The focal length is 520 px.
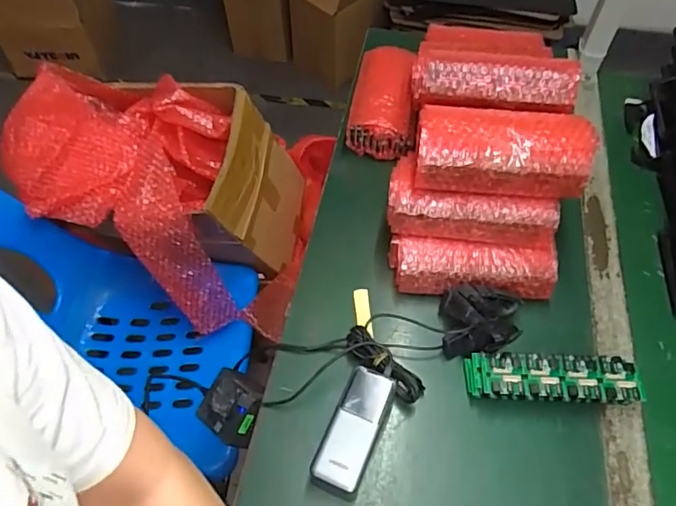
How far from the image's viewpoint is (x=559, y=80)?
0.67 metres

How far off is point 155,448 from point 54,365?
0.380ft

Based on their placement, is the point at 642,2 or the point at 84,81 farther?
the point at 84,81

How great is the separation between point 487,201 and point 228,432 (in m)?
0.43

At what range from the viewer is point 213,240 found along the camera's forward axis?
957mm

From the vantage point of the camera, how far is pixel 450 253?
67.4 centimetres

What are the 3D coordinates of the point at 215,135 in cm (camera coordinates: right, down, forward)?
(-22.9, -22.0, 98.3)

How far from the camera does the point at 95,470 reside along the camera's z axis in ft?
1.11

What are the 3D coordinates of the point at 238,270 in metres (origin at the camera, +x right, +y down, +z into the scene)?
(-0.209, 0.037, 1.104)

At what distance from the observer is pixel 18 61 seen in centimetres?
228.2

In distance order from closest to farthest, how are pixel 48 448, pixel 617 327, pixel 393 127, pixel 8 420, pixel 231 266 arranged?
pixel 8 420 < pixel 48 448 < pixel 617 327 < pixel 393 127 < pixel 231 266

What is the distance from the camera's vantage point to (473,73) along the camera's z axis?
689 mm

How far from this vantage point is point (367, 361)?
2.046 ft

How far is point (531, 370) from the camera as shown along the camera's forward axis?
1.980 ft

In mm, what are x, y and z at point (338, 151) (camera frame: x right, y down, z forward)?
(0, -166, 854)

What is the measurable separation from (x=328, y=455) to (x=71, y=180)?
671 millimetres

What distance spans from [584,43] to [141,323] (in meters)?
0.99

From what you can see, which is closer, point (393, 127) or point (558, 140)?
point (558, 140)

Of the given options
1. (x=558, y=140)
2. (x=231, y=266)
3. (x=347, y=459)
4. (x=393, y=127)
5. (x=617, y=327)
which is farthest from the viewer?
(x=231, y=266)

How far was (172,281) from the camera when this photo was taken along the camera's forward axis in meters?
0.92

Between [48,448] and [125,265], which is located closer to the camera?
[48,448]

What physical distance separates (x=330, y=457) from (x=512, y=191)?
0.38 metres

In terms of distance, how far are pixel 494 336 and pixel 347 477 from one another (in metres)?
0.23
